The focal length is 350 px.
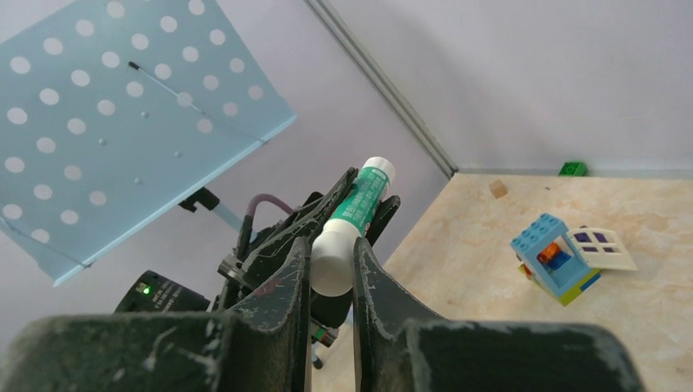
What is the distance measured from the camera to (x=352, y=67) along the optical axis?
83.0cm

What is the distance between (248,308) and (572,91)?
2.074 ft

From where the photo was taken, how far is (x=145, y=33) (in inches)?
17.64

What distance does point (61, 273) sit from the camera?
0.47m

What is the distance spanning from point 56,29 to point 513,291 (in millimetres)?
717

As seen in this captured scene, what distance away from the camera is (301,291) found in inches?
3.52

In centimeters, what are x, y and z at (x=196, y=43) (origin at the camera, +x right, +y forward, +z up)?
(-20.1, 46.9, 20.7)

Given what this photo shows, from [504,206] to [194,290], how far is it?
2.138ft

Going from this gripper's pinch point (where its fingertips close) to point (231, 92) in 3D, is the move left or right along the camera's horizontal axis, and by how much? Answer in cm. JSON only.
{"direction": "left", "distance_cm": 15.7}

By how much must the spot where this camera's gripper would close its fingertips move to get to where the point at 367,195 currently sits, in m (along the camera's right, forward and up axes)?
(0.014, 0.029, 0.022)

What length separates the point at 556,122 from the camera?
2.017ft

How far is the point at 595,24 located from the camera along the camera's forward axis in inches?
17.84

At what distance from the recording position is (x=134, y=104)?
1.512ft

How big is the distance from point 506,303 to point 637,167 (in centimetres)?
31.0

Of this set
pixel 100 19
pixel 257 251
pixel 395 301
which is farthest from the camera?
pixel 100 19

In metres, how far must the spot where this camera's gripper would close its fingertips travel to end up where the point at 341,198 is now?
0.04

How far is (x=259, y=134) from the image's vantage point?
512 mm

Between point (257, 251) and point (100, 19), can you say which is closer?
point (257, 251)

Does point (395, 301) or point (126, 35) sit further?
point (126, 35)

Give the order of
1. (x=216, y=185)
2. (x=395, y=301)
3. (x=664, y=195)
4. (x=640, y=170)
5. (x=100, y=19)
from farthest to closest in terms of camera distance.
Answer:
(x=216, y=185)
(x=640, y=170)
(x=664, y=195)
(x=100, y=19)
(x=395, y=301)

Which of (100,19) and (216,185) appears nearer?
(100,19)

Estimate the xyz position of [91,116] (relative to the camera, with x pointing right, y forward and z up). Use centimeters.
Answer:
(-33.0, 45.0, 10.6)

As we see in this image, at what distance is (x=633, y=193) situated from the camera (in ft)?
1.73

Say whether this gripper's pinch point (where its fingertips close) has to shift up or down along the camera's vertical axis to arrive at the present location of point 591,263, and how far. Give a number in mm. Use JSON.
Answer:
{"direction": "down", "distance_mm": 64}

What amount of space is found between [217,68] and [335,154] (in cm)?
39.6

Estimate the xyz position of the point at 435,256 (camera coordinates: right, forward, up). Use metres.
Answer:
(0.185, 0.739, -0.120)

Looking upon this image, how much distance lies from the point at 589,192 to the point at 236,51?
0.60 meters
